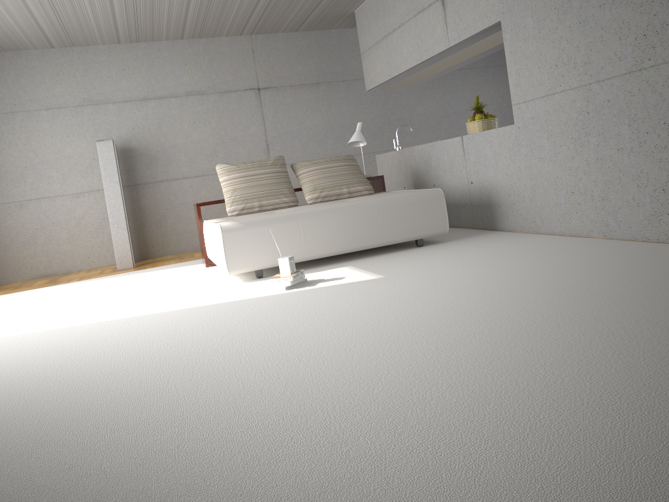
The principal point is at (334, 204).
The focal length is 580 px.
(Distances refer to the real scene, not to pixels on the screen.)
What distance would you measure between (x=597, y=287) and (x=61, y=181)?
7.34m

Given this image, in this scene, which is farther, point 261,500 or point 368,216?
point 368,216

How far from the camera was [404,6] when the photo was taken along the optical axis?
700 centimetres

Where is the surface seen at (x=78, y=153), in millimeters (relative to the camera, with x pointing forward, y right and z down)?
(8181, -3623, -729)

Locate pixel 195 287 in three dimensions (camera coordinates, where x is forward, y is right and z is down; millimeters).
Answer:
(5072, -1219, 724)

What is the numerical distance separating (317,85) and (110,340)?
649 cm

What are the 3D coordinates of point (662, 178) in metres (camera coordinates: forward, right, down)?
(3.88, 2.20, -0.17)

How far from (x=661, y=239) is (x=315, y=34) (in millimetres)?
6570

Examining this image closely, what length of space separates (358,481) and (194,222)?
754cm

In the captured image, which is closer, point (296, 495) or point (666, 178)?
point (296, 495)

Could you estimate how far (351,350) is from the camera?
2.56 metres

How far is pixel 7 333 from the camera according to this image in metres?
4.23

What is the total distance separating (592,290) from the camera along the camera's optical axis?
2970mm

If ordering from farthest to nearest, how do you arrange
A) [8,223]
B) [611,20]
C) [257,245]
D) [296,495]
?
[8,223] > [257,245] > [611,20] > [296,495]

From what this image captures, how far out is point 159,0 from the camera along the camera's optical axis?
6.83 m

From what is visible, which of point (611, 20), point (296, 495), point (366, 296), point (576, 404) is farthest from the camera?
point (611, 20)

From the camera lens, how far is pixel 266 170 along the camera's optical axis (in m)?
6.43

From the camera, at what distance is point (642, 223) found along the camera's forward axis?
13.4ft

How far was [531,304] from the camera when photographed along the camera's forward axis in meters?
2.88

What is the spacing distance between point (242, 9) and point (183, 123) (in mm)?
1977

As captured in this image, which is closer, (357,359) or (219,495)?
(219,495)

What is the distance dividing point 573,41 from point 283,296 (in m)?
2.93

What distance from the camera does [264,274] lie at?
17.0ft
